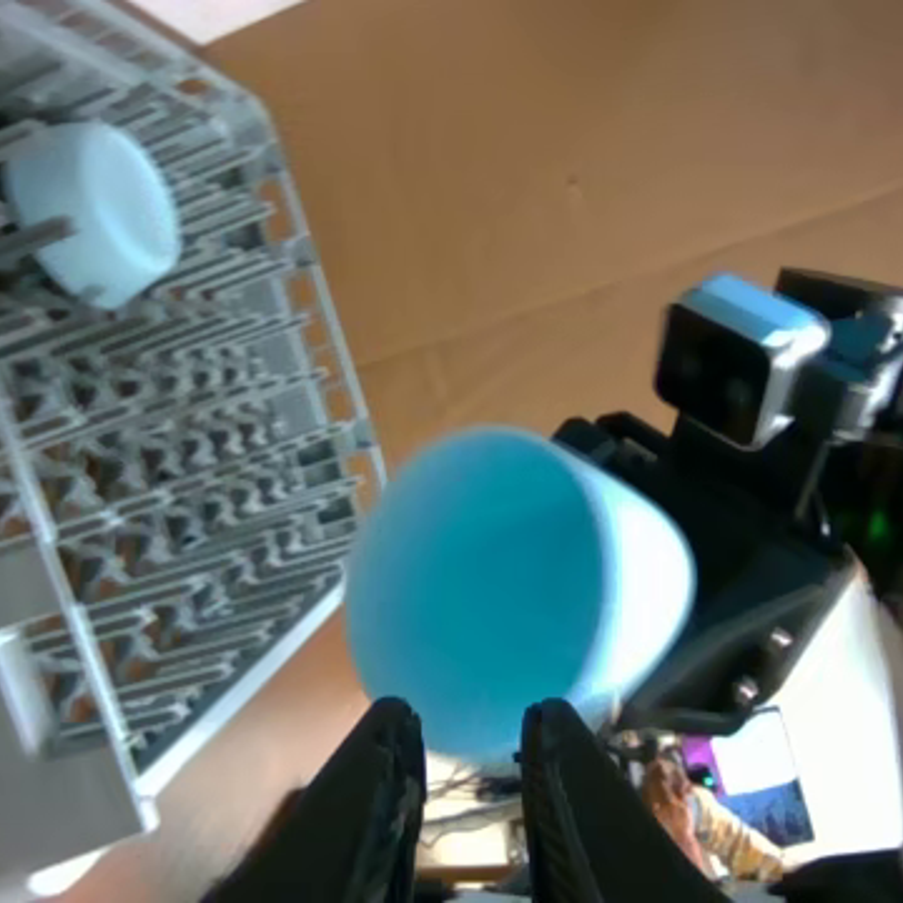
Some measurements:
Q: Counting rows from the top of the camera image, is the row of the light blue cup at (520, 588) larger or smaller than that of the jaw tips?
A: Smaller
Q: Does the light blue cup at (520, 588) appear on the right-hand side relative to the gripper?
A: Yes
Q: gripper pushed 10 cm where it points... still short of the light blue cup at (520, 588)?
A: No
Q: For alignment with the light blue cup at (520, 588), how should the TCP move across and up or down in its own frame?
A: 1.2 cm right; 3.1 cm down
